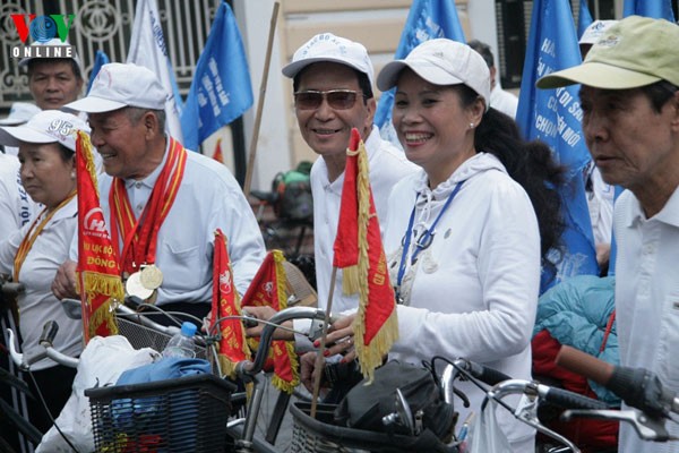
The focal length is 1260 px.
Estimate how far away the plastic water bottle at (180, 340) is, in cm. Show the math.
Opposite edges: (185, 321), (185, 357)
Real size ≈ 11.4 cm
Apparent size = 357 - 321 = 36 px
Distance = focal length * real size / apparent size = 1260 * 11.4 / 36 = 399.0 cm
